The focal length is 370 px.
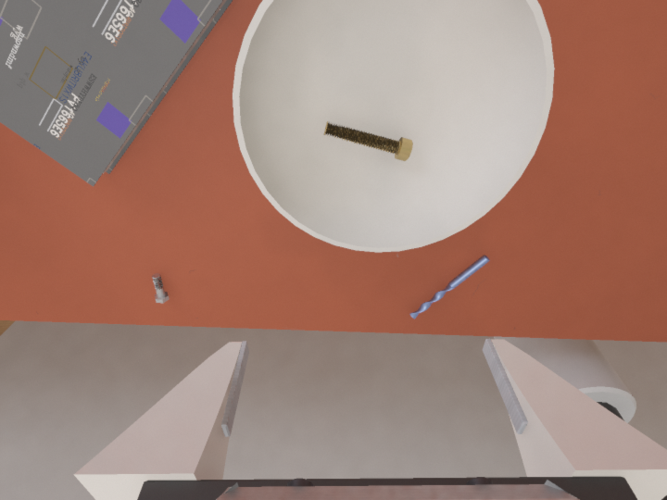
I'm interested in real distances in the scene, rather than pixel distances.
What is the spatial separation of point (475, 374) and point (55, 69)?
0.70m

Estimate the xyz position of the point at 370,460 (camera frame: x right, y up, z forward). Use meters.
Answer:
(0.053, -0.308, 0.543)

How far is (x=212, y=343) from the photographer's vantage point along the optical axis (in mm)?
716

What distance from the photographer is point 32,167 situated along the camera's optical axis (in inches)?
9.30

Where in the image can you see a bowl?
[392, 90]

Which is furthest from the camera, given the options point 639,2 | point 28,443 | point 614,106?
point 28,443

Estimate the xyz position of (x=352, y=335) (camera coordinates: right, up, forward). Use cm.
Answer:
(3.8, -17.1, 74.0)

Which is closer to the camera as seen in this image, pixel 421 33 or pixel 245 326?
pixel 421 33

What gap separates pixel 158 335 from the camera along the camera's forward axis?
0.73m

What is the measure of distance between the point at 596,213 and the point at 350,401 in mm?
489

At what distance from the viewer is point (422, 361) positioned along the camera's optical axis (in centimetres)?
69.1

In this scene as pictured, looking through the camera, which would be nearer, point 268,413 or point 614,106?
point 614,106

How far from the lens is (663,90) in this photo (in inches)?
7.92

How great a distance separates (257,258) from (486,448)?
501mm

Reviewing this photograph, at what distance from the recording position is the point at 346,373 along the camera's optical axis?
66.6 cm

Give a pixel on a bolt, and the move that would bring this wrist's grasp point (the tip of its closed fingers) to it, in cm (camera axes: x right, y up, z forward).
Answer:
[372,141], offset (1.1, 9.2, 8.5)

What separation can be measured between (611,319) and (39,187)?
43.1 centimetres

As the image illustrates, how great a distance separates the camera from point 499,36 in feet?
0.55

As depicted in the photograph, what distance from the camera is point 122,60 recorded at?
182 millimetres
